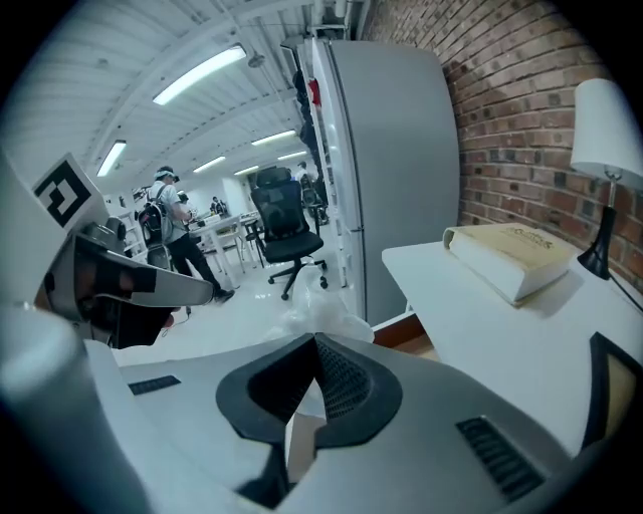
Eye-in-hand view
Input: Compute the depth of pixel 401,260 in camera coordinates. I need it in m. Just the number.
Output: 0.24
Input: Who is nearer to the camera, pixel 284,225 or pixel 394,348?
Output: pixel 394,348
Input: How far does pixel 285,218 sit from pixel 394,348? I need it in m. Just the number.
Output: 1.43
Input: Estimate the distance from the camera to pixel 285,218. I need it in m. Just the number.
Output: 1.50
